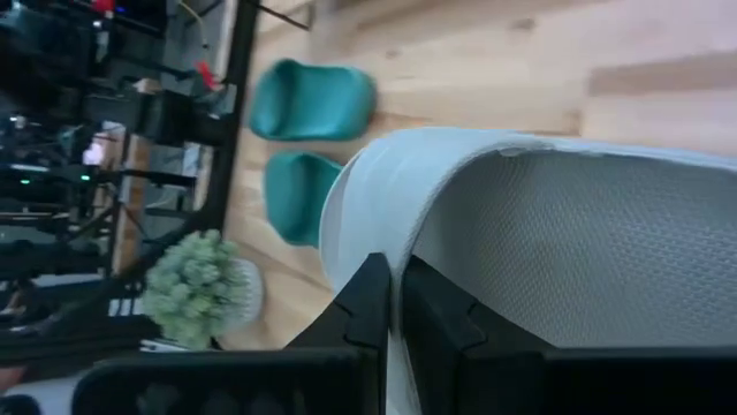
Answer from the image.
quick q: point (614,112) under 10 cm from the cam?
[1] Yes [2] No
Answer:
[2]
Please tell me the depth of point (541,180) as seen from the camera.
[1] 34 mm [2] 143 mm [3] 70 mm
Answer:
[2]
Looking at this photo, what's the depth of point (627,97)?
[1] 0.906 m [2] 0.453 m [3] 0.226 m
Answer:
[3]
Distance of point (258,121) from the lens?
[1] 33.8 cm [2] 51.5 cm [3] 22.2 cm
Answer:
[2]
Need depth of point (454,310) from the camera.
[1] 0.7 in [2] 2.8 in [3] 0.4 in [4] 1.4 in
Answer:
[2]
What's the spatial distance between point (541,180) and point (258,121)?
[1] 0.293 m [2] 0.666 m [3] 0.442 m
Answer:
[3]
